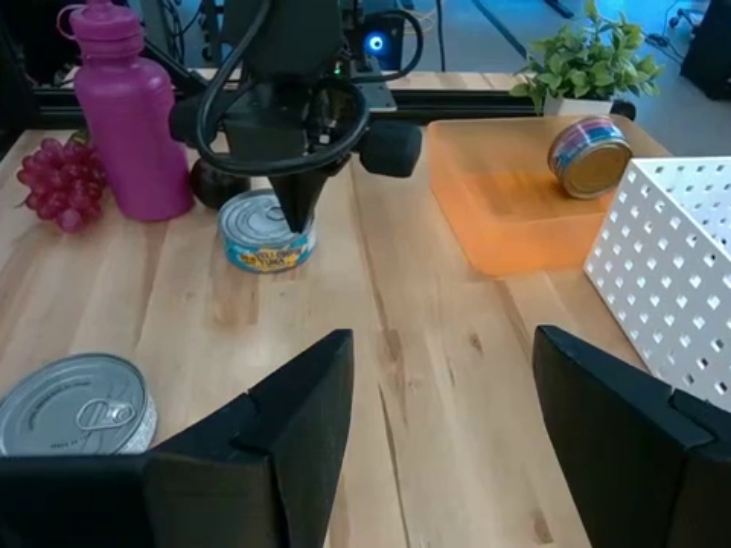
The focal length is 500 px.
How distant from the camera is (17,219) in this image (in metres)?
0.487

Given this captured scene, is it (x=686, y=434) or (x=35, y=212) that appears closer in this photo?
(x=686, y=434)

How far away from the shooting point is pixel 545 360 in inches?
3.80

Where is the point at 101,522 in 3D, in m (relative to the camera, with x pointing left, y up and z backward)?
(0.019, -0.018, -0.037)

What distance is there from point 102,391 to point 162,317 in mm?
92

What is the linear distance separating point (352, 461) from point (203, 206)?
311mm

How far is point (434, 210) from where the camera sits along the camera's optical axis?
0.523 meters

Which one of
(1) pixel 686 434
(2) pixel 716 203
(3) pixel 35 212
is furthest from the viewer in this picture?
(3) pixel 35 212

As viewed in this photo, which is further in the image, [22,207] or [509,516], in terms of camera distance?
[22,207]

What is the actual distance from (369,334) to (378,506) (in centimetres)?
13.5

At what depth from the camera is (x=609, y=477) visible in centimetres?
7.3

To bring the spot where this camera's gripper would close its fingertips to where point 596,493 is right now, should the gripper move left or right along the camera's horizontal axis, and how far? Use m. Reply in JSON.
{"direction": "right", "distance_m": 0.018}

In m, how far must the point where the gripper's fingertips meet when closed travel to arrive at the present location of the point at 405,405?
0.257

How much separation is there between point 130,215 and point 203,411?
0.235 meters

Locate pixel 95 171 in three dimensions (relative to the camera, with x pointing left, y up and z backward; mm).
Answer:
(255, 98, -490)

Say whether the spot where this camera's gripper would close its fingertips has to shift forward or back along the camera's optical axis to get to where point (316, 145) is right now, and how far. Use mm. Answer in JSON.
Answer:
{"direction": "forward", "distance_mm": 227}

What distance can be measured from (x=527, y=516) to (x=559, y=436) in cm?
24.7

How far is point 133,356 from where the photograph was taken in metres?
0.378

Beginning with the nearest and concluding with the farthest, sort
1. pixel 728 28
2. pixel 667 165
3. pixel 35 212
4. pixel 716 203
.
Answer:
pixel 667 165 → pixel 716 203 → pixel 35 212 → pixel 728 28

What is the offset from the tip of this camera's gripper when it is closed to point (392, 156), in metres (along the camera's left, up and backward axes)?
(0.000, 0.102, -0.245)

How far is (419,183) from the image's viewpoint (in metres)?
0.562

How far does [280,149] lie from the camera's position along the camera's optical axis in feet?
1.034

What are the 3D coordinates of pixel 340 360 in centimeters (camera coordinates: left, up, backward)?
(0.4, -1.6, -9.1)

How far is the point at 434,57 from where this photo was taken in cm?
307.8

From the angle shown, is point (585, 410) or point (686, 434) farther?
point (585, 410)

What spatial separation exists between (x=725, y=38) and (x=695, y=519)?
3712 mm

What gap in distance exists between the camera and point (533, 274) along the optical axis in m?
0.455
